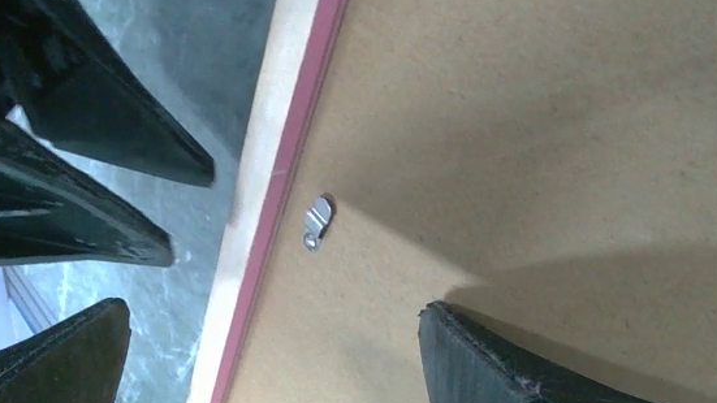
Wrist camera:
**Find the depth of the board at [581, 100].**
~11.0 centimeters.

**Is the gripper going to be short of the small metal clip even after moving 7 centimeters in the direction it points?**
No.

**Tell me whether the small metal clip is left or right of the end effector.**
Right.

